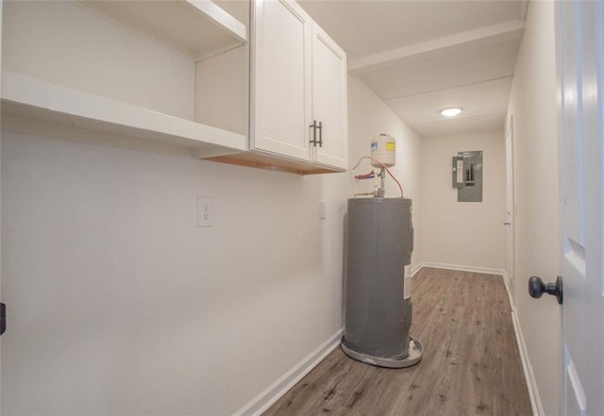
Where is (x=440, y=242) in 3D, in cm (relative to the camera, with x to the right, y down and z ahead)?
(246, 62, 538)

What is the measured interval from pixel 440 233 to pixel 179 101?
512 cm

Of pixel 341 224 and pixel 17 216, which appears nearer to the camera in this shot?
pixel 17 216

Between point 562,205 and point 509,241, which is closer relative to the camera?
point 562,205

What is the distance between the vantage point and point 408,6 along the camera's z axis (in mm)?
1831

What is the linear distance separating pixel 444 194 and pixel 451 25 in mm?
3762

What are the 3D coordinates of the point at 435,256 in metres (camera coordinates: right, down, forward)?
(2.39, 0.86, 5.41)

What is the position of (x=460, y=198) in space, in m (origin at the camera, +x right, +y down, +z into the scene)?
(2.72, -0.16, 5.21)

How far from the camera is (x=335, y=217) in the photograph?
2531mm

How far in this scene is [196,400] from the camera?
137cm

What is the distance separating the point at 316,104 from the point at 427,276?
12.9 feet

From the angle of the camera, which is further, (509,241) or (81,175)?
(509,241)

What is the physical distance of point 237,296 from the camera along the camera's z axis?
1.57 metres

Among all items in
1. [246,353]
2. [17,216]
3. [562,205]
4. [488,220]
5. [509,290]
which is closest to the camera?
[562,205]

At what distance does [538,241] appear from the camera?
1.65 m

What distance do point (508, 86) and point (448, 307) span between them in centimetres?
240

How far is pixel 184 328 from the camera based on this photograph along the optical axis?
1.32 meters

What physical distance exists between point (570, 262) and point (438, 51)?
2086mm

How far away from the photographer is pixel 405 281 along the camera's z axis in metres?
2.21

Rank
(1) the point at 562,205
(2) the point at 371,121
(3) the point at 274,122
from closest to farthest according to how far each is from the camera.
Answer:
(1) the point at 562,205
(3) the point at 274,122
(2) the point at 371,121

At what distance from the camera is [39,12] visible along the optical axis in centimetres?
92

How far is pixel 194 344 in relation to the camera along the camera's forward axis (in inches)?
53.7

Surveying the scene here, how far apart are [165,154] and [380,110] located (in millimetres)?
2825
